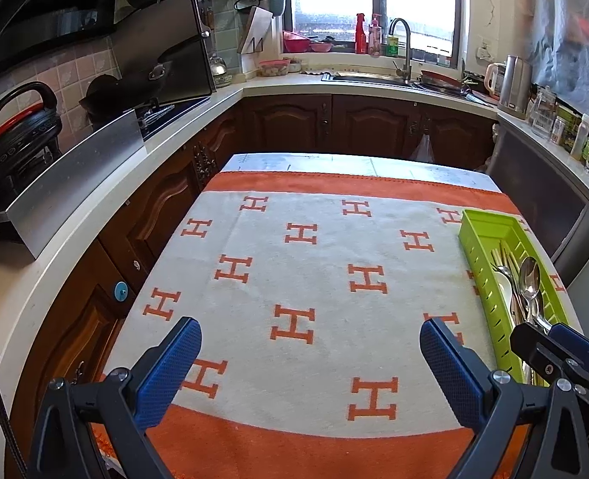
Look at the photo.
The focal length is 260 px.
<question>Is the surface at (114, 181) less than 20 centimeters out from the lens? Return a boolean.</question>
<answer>false</answer>
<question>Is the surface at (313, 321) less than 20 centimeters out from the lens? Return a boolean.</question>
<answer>false</answer>
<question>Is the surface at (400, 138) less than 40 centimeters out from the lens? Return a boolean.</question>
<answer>false</answer>
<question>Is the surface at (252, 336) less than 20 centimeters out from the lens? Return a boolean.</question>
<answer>false</answer>
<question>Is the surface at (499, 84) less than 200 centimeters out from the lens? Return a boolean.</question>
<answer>true</answer>
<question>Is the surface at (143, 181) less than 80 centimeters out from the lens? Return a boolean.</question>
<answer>true</answer>
